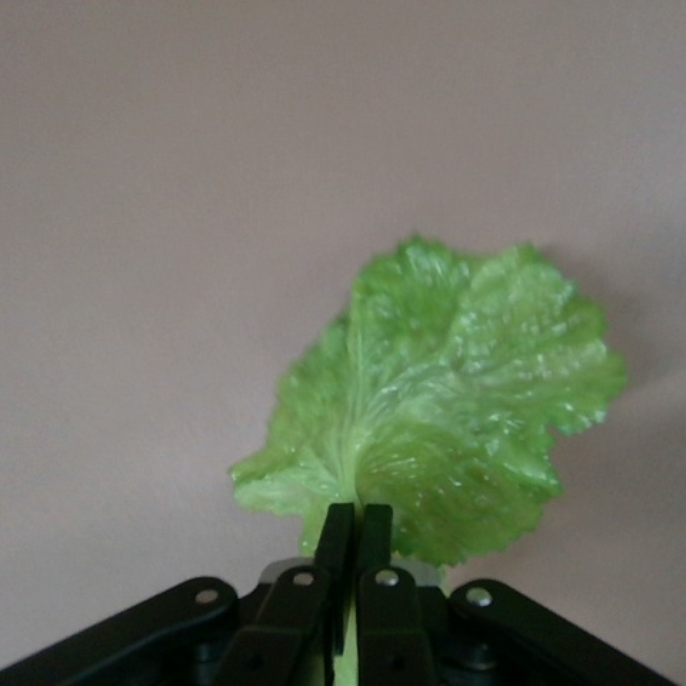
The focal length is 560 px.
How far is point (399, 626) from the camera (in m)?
0.096
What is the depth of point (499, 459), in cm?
16.4
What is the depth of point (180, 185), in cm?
23.5
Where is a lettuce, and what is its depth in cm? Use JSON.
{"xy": [422, 406], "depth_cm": 16.7}
